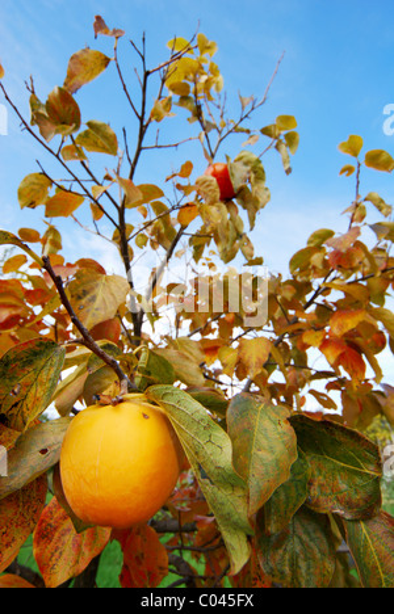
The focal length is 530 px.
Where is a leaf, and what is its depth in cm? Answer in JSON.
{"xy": [210, 467], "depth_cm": 30.6}
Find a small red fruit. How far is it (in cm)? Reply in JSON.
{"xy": [222, 180], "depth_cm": 83.4}
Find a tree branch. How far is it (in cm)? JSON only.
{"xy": [86, 331], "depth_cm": 30.3}
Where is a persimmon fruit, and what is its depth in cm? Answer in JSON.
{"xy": [120, 462], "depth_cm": 32.3}
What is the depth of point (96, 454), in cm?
32.3
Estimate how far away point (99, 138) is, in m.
0.565
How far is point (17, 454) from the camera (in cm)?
35.6
